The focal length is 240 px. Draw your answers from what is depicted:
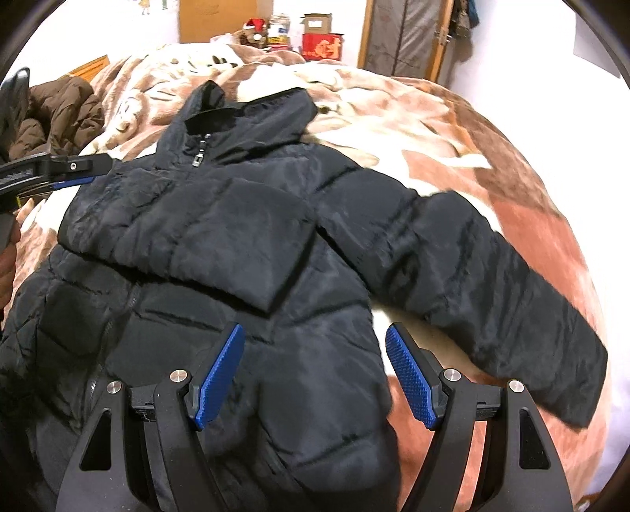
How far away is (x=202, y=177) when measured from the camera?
11.32 inches

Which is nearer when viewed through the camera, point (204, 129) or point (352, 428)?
point (352, 428)

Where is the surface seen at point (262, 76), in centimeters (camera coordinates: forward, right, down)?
(51.9, -14.2, -52.4)

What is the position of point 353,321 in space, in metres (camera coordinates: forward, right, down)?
(0.188, 0.032, 0.046)

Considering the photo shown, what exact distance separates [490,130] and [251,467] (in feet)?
2.65

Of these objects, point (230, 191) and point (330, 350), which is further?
point (230, 191)

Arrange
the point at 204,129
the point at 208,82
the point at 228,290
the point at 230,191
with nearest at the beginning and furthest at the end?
the point at 228,290 < the point at 230,191 < the point at 204,129 < the point at 208,82

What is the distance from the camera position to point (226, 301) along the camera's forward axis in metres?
0.19

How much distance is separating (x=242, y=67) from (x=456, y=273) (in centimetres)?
77.9

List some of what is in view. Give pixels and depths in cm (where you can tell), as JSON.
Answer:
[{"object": "brown coat", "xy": [55, 114]}, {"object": "black puffer jacket", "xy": [244, 252], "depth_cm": 20.7}]

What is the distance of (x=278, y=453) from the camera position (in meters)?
0.12

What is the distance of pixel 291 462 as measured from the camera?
0.12 meters

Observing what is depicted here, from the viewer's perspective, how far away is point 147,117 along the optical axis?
0.47 metres

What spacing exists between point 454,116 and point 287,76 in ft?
1.57

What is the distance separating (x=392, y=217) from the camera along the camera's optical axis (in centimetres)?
23.9

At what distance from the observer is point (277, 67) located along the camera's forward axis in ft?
1.84

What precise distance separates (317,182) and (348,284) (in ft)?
0.45

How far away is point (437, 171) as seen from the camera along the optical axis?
0.35 m
